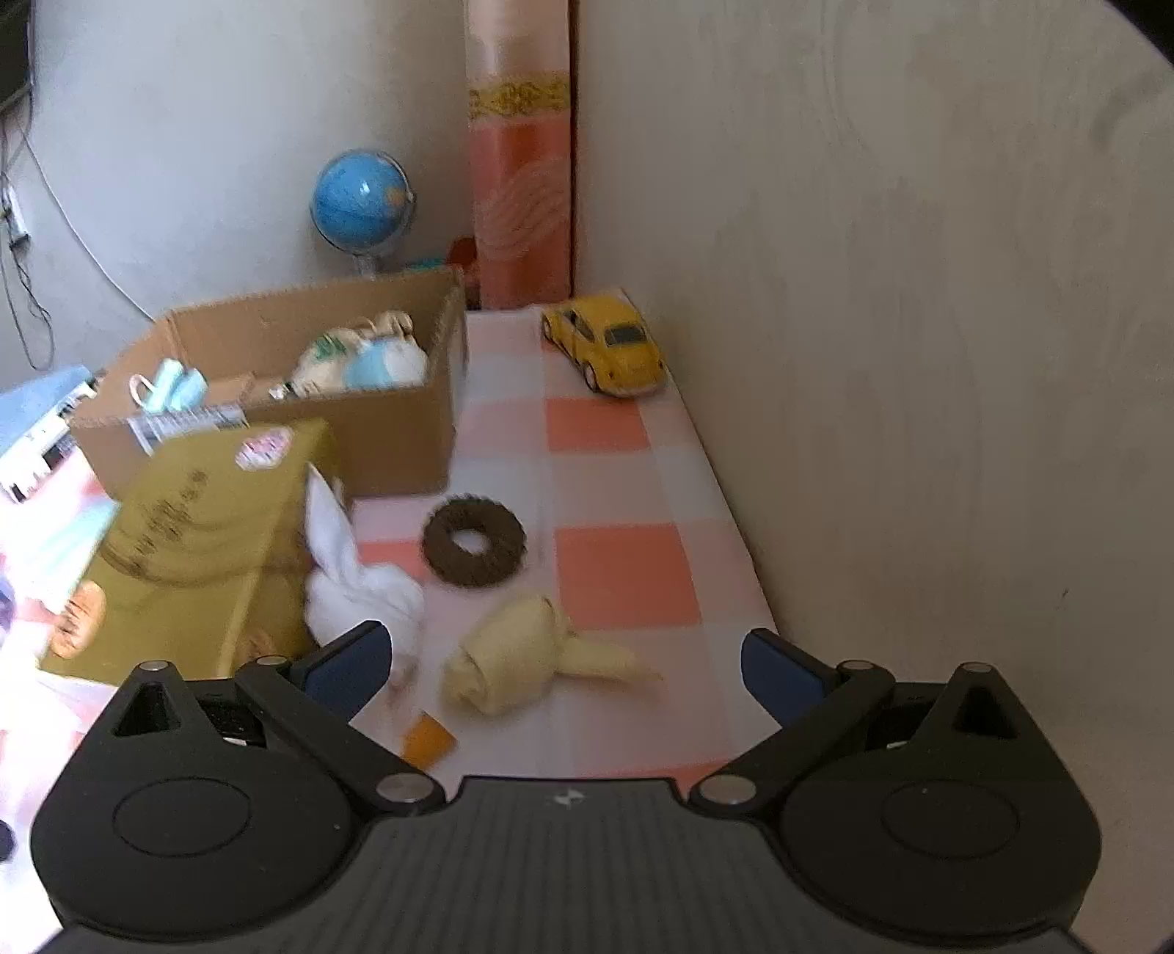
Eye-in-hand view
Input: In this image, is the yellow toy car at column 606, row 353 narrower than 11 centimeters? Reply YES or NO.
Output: YES
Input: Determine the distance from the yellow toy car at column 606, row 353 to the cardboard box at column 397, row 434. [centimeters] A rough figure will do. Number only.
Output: 14
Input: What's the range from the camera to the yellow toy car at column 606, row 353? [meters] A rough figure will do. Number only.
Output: 0.31
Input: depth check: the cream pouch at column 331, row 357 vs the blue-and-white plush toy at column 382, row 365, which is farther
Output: cream pouch
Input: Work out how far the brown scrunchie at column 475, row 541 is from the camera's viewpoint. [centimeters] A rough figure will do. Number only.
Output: 23
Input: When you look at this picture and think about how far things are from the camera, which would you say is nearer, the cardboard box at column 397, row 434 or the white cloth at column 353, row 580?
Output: white cloth
